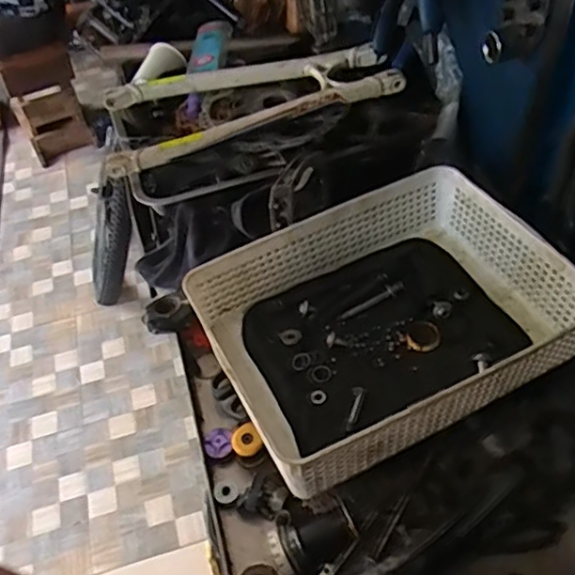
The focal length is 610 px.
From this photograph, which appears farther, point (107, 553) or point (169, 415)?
point (169, 415)

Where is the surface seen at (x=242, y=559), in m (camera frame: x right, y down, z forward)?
(-0.040, 0.245, 0.553)

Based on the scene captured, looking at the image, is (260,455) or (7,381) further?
(7,381)

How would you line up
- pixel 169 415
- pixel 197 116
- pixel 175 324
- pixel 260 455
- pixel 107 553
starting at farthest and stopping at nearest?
pixel 169 415 → pixel 107 553 → pixel 197 116 → pixel 175 324 → pixel 260 455

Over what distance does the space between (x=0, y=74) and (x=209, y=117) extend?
1833 millimetres

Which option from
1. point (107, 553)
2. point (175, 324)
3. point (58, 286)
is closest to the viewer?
point (175, 324)

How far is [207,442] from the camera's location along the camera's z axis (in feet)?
2.025

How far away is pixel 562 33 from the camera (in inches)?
21.93

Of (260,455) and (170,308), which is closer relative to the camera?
(260,455)

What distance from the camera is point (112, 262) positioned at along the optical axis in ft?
5.442

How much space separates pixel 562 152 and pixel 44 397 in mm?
1535

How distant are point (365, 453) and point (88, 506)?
118.7cm

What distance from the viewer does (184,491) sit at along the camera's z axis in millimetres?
1480

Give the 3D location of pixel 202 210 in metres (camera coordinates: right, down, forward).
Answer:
(-0.106, -0.095, 0.764)

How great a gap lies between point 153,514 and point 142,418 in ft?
0.894

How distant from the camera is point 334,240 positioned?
2.239 feet

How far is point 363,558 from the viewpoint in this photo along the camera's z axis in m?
0.523

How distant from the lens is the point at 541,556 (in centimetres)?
53.5

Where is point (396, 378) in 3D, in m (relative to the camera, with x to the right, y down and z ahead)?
(0.106, 0.088, 0.598)

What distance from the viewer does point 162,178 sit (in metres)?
0.757

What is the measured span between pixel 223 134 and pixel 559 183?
15.09 inches

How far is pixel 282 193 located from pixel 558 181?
0.275 meters

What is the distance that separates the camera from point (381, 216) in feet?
2.264
